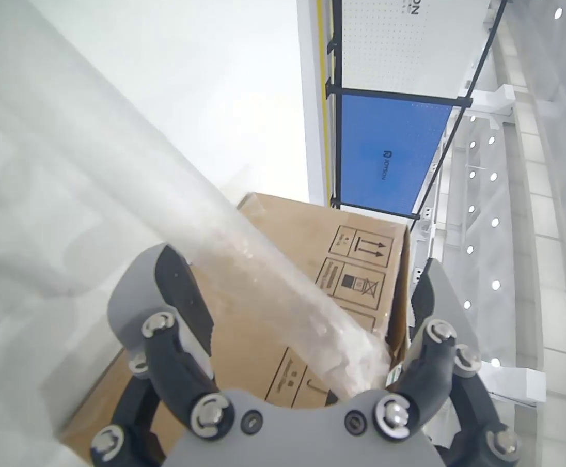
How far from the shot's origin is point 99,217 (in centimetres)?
13.8

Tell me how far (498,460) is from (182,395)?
0.09 meters

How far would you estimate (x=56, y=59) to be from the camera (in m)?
0.11

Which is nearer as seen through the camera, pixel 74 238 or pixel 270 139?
pixel 74 238

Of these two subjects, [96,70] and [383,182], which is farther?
[383,182]

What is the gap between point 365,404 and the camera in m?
0.06

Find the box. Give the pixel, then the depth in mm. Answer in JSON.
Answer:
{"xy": [324, 265], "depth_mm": 190}

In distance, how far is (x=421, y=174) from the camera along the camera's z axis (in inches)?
95.84

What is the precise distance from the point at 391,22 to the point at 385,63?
0.26 meters

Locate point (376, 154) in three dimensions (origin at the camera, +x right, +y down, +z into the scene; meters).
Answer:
(0.948, -0.810, 2.478)

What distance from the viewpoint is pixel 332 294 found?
6.80 inches

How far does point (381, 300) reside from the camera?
6.47 inches

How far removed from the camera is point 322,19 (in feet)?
5.62

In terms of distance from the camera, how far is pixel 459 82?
170.6cm

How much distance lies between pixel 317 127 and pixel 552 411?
7626mm

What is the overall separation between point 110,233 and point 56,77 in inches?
3.00

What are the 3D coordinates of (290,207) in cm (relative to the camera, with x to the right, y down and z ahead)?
(0.8, -2.5, 24.1)

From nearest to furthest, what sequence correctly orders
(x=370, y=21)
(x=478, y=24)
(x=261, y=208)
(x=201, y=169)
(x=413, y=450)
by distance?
1. (x=413, y=450)
2. (x=201, y=169)
3. (x=261, y=208)
4. (x=478, y=24)
5. (x=370, y=21)
